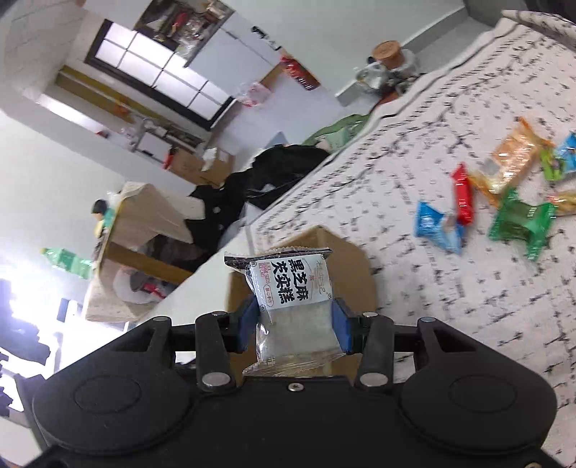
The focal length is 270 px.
lens-to-surface at (87, 231) distance: 1.33 metres.
depth reading for the surface at (354, 133): 1.08 metres.
the surface at (165, 154) distance to camera: 2.39 metres.
est. distance the surface at (87, 231) to the surface at (246, 65): 1.81 metres.
the surface at (246, 65) rearward offset from the surface at (448, 341): 1.88 metres.
the surface at (237, 207) vs the surface at (100, 82) nearer camera: The surface at (237, 207).
